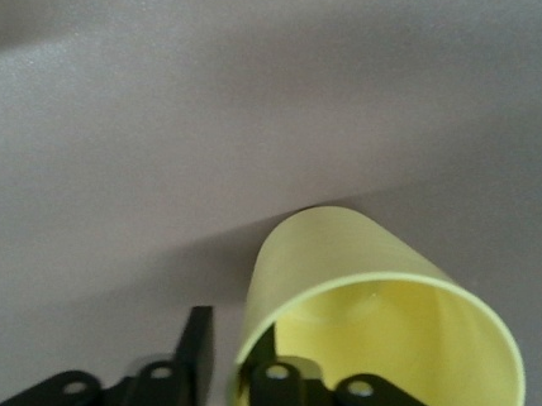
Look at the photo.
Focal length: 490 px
> Please tell me the depth of the surface at (212, 204) as seen from the camera. Report lengths in mm.
Depth: 198 mm.
> Has the surface at (500, 307) got more than 470 mm of space between it and the camera?
no
> The surface at (242, 301) — depth, in mm?
Somewhere near 212 mm.
> What is the distance between the camera and the surface at (369, 8), in mm?
178 mm or so.
> how far away is the surface at (23, 334) from the camera in this shot
Report lengths in mm.
Maybe 211 mm.
> Would you say the surface at (57, 182) sits under 440 mm away from the camera?
yes
> is the camera less than 100 mm away from the surface at (272, 206)
no
